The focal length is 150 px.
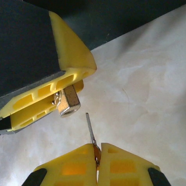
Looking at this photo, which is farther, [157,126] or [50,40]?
[157,126]

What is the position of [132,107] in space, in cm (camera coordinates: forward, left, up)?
(11.1, -2.8, -1.1)

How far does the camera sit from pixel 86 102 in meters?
0.14

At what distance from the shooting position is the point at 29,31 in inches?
2.72

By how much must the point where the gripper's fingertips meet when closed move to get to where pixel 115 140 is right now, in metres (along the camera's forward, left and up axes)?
(0.020, -0.015, 0.001)

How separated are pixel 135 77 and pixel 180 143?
5.3 cm

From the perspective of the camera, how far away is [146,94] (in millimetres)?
106

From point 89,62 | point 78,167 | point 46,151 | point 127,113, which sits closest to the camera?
point 78,167

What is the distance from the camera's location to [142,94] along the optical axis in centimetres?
10.8

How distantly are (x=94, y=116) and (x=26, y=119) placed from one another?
56mm

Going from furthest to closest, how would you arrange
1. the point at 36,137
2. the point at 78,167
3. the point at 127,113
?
the point at 36,137, the point at 127,113, the point at 78,167

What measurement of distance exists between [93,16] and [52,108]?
0.08 m

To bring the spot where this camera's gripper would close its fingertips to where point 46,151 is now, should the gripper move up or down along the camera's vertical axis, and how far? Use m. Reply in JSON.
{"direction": "down", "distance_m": 0.028}

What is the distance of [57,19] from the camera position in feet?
0.26

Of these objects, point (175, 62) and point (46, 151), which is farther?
point (46, 151)

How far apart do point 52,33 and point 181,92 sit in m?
0.08

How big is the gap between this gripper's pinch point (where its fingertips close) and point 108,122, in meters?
0.03

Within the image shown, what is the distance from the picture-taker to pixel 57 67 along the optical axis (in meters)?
0.07

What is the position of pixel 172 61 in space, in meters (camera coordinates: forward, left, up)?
(0.099, -0.052, 0.020)

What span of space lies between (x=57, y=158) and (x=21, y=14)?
7.0cm

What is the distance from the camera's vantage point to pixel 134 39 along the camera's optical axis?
125 millimetres

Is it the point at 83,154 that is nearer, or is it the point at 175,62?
the point at 83,154

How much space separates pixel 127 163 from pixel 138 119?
0.135ft

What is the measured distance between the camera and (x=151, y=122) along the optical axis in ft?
0.32

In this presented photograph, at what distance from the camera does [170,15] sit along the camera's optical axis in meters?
0.11

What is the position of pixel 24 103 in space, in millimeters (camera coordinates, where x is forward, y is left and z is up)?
(76, 34, -5)

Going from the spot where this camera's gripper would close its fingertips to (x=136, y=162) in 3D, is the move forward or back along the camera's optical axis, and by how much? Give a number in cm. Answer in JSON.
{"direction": "back", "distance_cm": 2.5}
